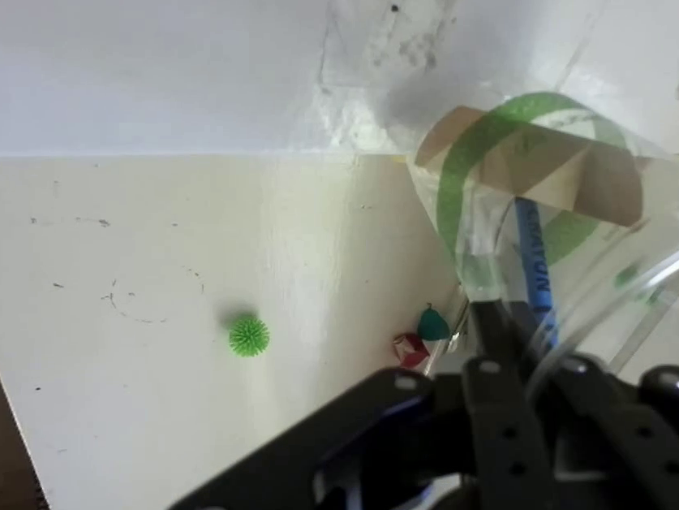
| estimated depth of the spot at pixel (622, 406) | 100 millimetres |
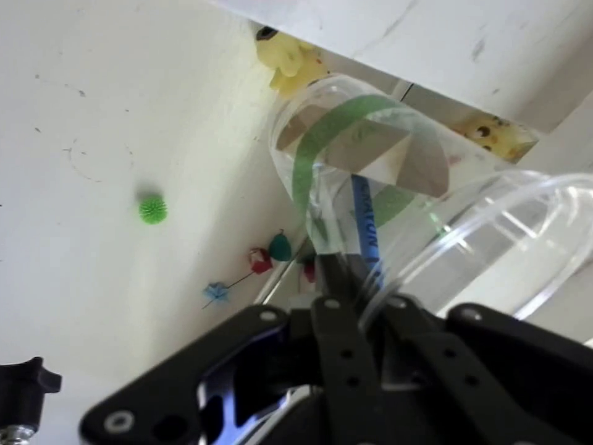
| estimated depth of the spot at pixel (264, 245) | 729 millimetres |
